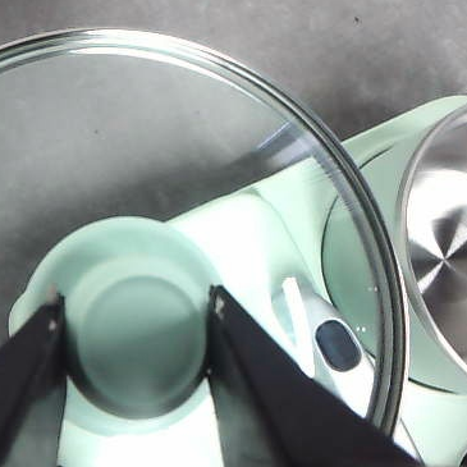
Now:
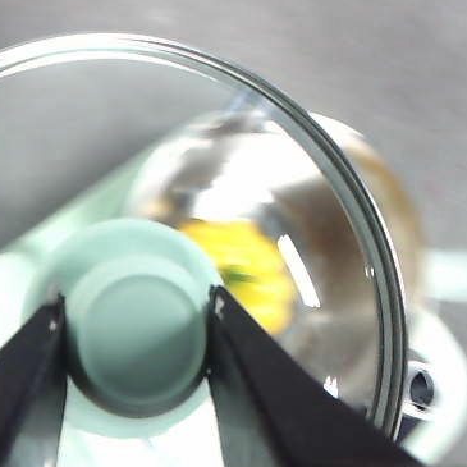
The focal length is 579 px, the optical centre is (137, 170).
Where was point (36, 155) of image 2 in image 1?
[247, 106]
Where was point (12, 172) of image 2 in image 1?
[222, 118]
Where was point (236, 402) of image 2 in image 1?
on the gripper
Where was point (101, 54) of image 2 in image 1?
moved
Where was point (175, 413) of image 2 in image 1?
moved
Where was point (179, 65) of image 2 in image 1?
moved
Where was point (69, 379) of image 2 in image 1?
on the gripper
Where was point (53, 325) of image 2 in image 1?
on the gripper
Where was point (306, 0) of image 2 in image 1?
out of view
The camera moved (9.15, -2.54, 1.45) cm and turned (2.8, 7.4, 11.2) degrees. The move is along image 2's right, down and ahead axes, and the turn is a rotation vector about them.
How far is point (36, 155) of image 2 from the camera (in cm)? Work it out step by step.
Same point in image 1: (247, 106)
Lens distortion: small
Corrected for the turn = (247, 106) rotated by (-2.8, -7.4, -11.2) degrees = (160, 123)
Shift in x = 160 - 36 = 124 px
Pixels from centre = 160 - 137 = 23 px
Depth = (focal length * move right - pixels from centre * move ahead) / shift = (579 * 9.15 - 23 * 1.45) / 124 = (5297.85 - 33.35) / 124 = 5264.5 / 124 = 42.5 cm
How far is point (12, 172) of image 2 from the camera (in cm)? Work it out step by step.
Same point in image 1: (222, 118)
Lens distortion: small
Corrected for the turn = (222, 118) rotated by (-2.8, -7.4, -11.2) degrees = (138, 139)
Shift in x = 138 - 12 = 126 px
Pixels from centre = 138 - 137 = 1 px
Depth = (focal length * move right - pixels from centre * move ahead) / shift = (579 * 9.15 - 1 * 1.45) / 126 = (5297.85 - 1.45) / 126 = 5296.4 / 126 = 42.0 cm
